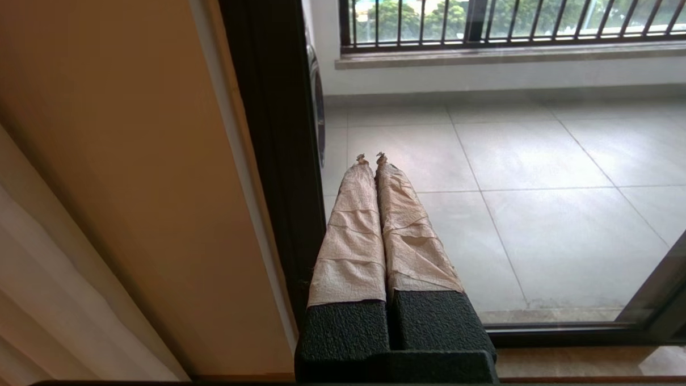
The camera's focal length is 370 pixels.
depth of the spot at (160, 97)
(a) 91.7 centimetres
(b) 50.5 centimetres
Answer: (b) 50.5 centimetres
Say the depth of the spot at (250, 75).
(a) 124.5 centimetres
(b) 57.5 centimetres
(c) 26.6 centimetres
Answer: (b) 57.5 centimetres
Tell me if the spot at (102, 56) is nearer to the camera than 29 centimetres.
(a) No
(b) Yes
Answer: (a) No
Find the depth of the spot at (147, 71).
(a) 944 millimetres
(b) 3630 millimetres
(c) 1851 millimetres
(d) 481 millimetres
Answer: (d) 481 millimetres
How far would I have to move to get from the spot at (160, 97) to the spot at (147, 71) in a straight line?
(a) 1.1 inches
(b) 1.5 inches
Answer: (b) 1.5 inches
